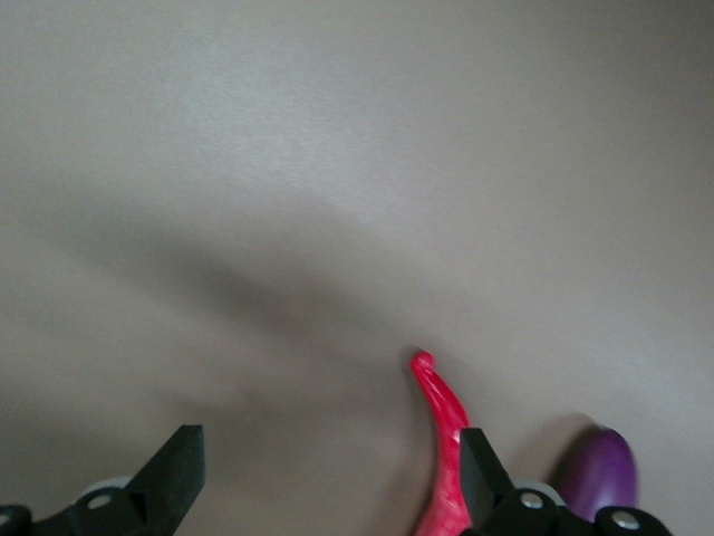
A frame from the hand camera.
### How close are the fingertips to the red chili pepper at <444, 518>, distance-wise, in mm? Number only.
110

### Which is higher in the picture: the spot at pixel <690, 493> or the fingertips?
the fingertips

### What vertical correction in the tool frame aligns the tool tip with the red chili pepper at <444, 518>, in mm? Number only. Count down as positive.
75

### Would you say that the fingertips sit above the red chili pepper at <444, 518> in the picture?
yes

